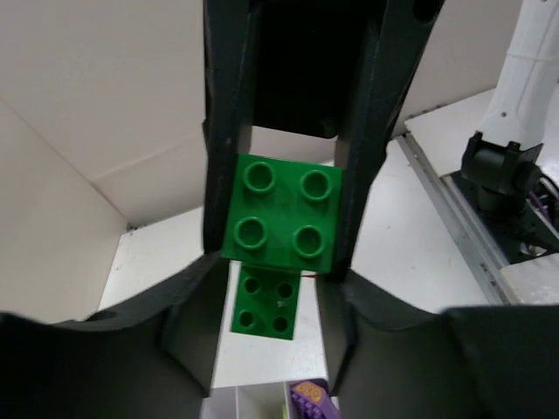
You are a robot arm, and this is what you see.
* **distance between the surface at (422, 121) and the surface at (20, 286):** 32.3 in
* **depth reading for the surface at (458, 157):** 24.8 in
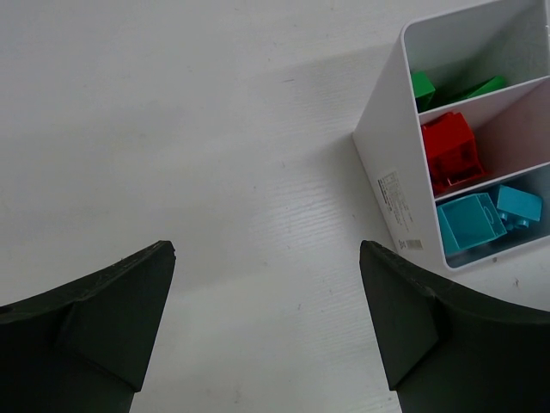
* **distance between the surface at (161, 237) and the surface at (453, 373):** 10.2 in
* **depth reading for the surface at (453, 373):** 2.8 in
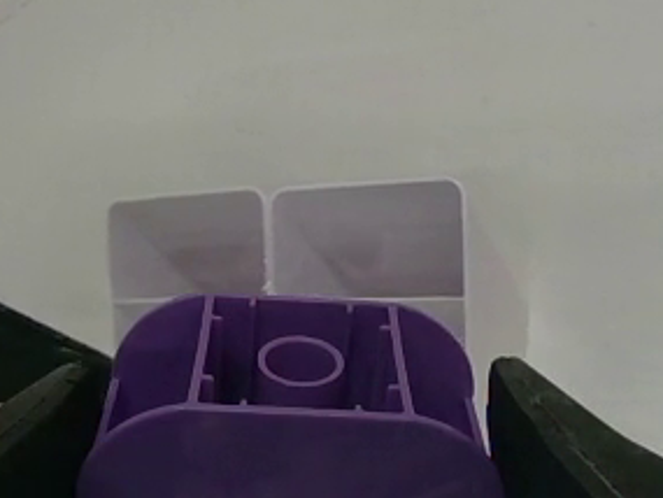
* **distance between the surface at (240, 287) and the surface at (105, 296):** 5.1 in
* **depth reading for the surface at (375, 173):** 22.9 in
